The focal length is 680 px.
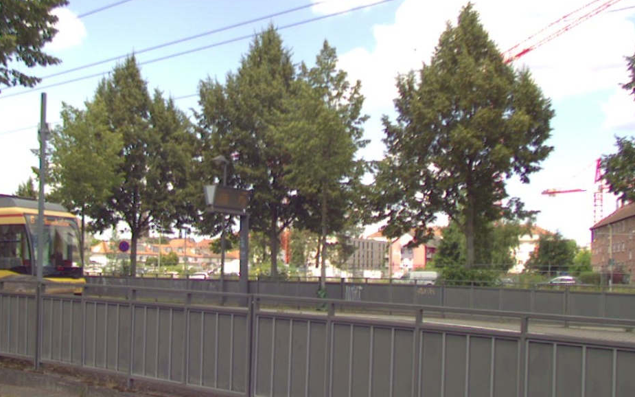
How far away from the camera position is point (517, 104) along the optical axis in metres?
28.5

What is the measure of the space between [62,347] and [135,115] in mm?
33274

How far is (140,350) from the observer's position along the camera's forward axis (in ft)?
20.2

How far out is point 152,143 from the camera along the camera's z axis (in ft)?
122

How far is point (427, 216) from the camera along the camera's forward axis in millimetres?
30337

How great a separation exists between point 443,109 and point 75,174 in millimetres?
14248

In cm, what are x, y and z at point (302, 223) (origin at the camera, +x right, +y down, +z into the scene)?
(-88, 131, 3653)

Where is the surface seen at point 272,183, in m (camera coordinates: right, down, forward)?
(-2.36, -0.76, 34.85)

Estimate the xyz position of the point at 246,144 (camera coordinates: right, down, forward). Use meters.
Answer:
(-3.38, -2.44, 32.05)

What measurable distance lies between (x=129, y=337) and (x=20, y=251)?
670 inches

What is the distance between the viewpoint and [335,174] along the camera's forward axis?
18.3 meters

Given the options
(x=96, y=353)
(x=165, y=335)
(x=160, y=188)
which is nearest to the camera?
(x=165, y=335)

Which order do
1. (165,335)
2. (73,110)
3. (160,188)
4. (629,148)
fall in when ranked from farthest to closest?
(160,188), (629,148), (73,110), (165,335)

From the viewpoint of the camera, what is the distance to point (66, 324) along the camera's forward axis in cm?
674

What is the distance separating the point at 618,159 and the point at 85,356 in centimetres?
2430

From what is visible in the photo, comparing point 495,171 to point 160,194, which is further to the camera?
point 160,194

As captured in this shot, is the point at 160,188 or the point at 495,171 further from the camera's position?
the point at 160,188

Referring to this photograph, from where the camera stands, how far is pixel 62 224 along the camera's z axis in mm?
19109

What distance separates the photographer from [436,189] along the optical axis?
99.2ft

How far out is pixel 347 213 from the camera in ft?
99.3

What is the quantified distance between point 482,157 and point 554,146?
3.19 meters

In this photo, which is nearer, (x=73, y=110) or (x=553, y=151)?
(x=73, y=110)

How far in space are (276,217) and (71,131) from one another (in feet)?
41.3
